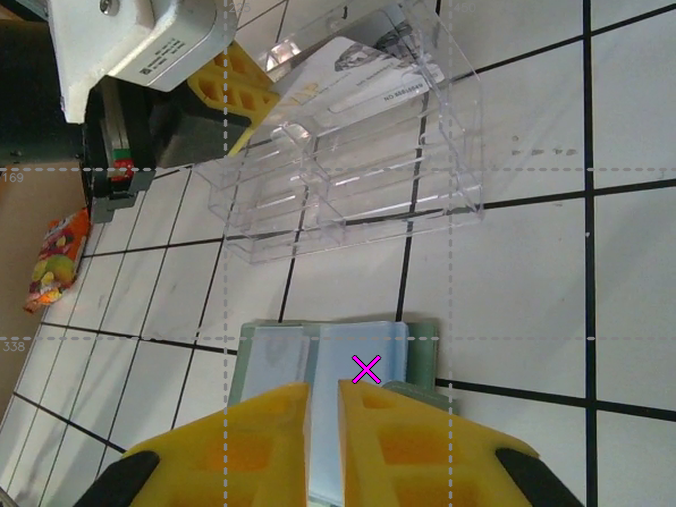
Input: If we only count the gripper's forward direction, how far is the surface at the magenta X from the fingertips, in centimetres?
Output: 12.3cm
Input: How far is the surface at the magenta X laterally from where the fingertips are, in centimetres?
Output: 2.8cm right
